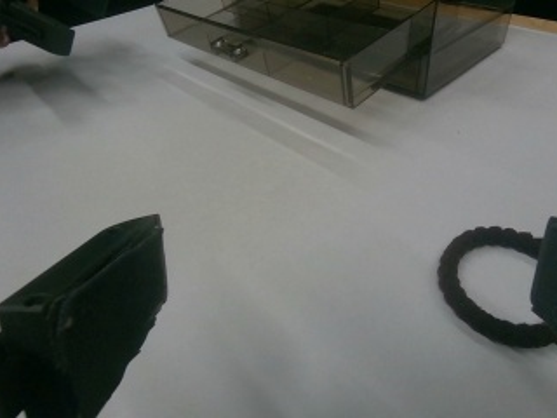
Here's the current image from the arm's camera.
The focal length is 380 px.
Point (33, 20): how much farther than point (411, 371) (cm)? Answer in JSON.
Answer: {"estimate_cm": 14.7}
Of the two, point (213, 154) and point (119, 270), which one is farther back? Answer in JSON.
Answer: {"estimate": "point (213, 154)"}
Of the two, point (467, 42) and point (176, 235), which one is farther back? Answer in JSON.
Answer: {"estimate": "point (467, 42)"}
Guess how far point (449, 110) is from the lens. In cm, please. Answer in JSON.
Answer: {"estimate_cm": 26.5}
